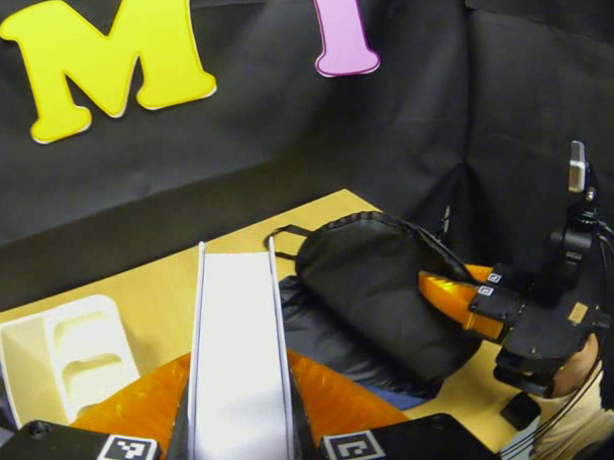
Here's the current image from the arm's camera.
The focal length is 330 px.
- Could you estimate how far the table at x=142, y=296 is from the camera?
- 22.4 inches or so.
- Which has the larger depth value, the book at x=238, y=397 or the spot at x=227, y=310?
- That's the spot at x=227, y=310.
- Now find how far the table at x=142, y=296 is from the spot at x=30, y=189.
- About 12.9 inches, straight-line.
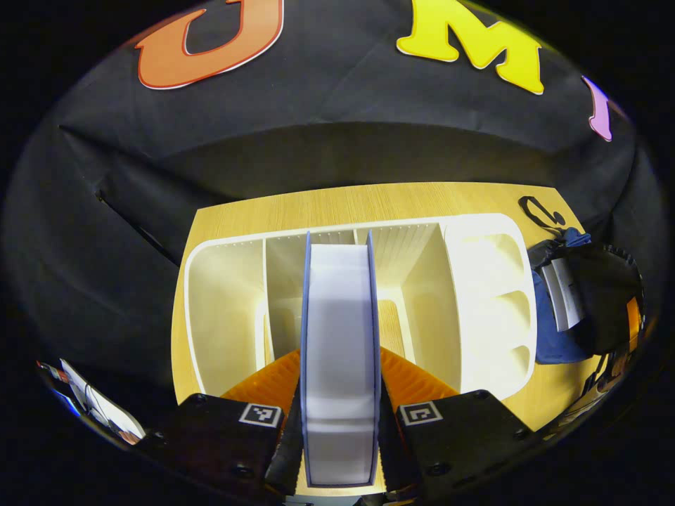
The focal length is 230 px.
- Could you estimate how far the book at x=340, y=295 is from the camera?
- 5.1 inches or so.
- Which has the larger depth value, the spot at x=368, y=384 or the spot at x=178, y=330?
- That's the spot at x=178, y=330.
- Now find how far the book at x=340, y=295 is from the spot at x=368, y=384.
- About 2.4 inches, straight-line.
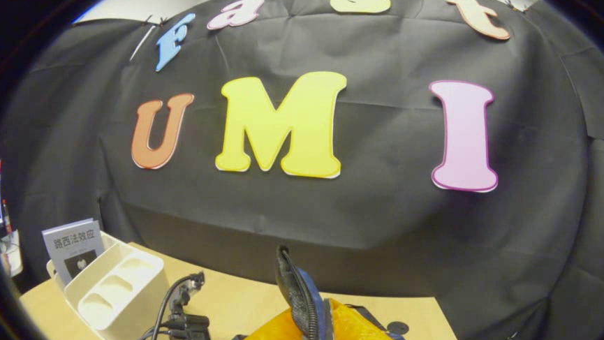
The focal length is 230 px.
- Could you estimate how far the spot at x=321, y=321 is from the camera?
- 3.3 inches or so.
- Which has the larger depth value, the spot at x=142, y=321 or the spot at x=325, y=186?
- That's the spot at x=325, y=186.
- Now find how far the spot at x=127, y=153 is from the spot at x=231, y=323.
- About 30.7 inches, straight-line.
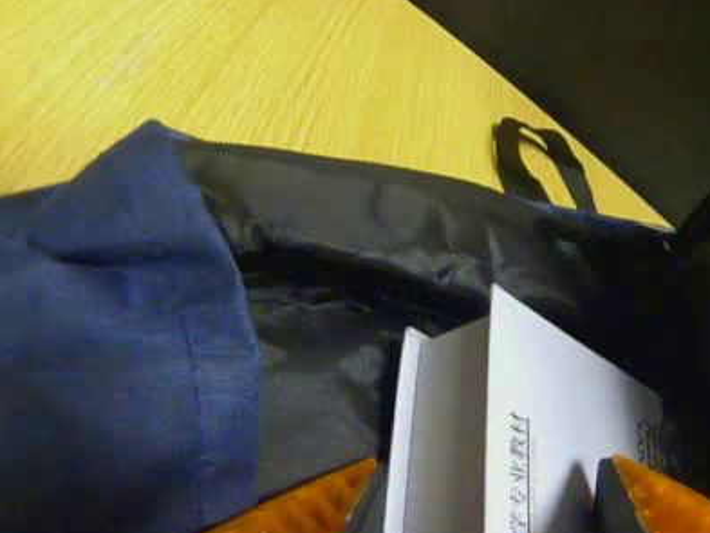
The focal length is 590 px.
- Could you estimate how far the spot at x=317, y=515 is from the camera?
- 4.7 inches or so.
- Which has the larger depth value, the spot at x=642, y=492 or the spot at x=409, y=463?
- That's the spot at x=409, y=463.
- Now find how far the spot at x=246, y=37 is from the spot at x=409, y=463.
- About 7.9 inches, straight-line.
